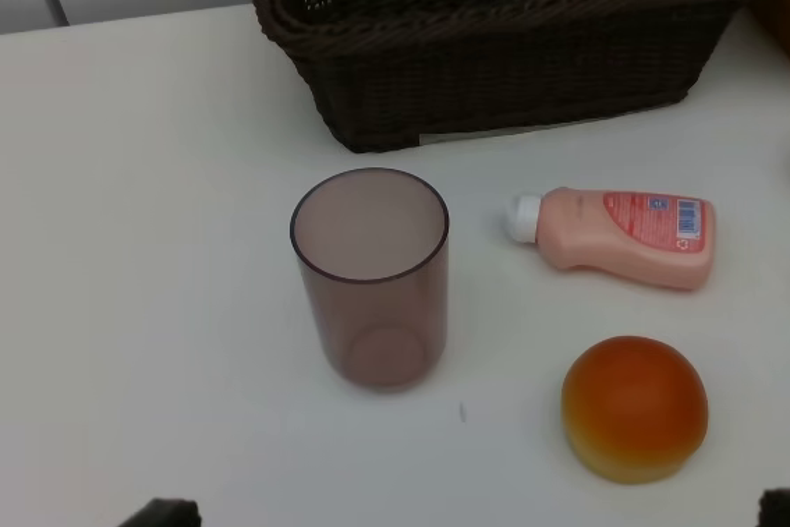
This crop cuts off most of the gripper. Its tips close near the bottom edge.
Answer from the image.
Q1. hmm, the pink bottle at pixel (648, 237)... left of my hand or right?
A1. right

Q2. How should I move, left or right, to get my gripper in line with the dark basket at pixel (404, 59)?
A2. left

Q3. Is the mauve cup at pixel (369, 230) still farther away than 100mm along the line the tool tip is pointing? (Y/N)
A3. Y

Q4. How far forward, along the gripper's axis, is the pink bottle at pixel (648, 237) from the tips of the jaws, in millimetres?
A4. about 326mm

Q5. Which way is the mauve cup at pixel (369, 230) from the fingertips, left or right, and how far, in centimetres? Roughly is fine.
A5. 4cm left

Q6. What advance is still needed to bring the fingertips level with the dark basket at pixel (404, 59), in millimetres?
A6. about 380mm

